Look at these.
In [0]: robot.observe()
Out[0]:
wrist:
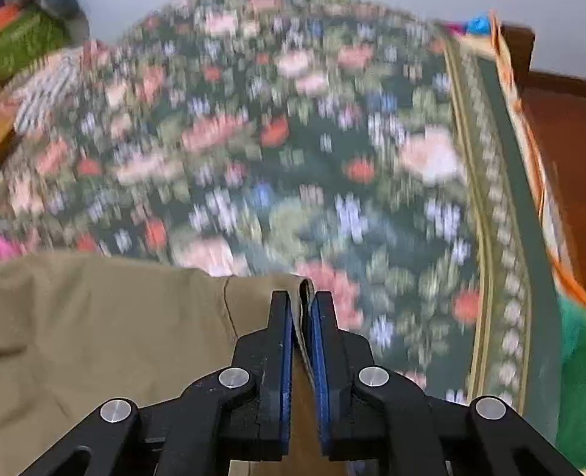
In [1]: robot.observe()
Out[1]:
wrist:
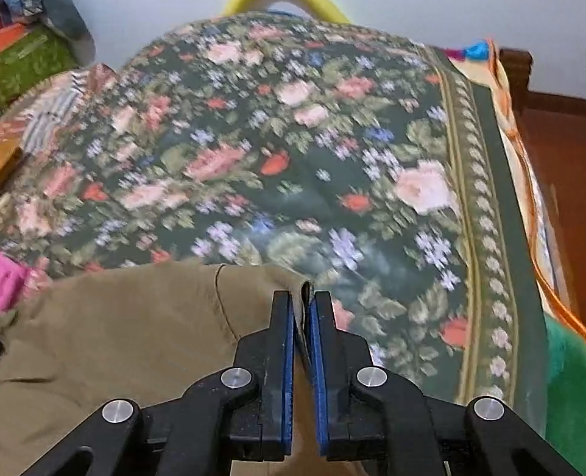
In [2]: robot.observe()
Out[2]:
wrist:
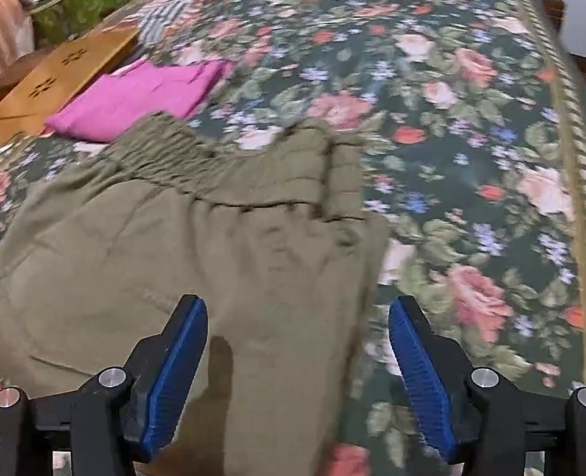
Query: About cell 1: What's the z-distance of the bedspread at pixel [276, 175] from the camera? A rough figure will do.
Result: 315mm.
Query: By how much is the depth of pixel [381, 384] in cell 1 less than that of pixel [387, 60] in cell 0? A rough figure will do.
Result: 280mm.
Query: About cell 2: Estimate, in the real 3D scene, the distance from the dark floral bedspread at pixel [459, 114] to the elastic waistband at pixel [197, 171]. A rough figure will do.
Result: 259mm.
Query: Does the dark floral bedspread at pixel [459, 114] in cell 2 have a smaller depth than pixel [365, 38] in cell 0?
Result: Yes.
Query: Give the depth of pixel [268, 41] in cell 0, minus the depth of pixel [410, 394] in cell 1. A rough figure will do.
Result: 372mm.
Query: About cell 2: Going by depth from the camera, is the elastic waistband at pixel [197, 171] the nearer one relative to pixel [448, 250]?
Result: Yes.
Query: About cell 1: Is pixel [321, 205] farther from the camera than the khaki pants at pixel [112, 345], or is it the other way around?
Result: Pixel [321, 205].
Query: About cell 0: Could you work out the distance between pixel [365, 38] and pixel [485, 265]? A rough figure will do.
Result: 301mm.
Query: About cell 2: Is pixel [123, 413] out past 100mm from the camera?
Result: No.
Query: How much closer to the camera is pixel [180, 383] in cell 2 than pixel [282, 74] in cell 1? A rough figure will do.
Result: 358mm.
